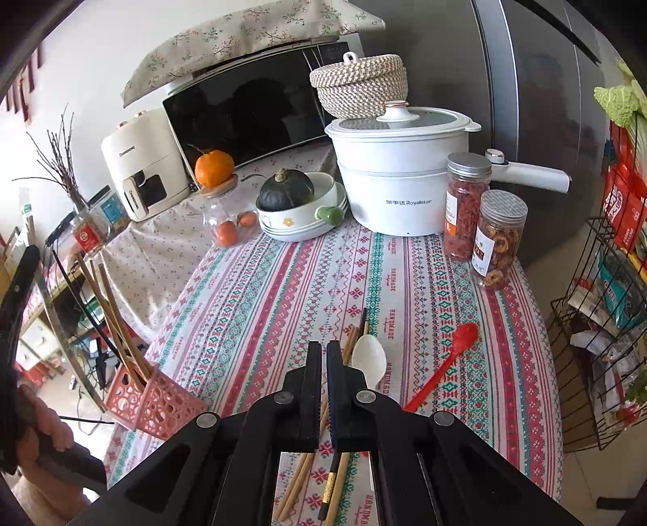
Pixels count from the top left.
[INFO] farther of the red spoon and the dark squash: The dark squash
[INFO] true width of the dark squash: 3.6 in
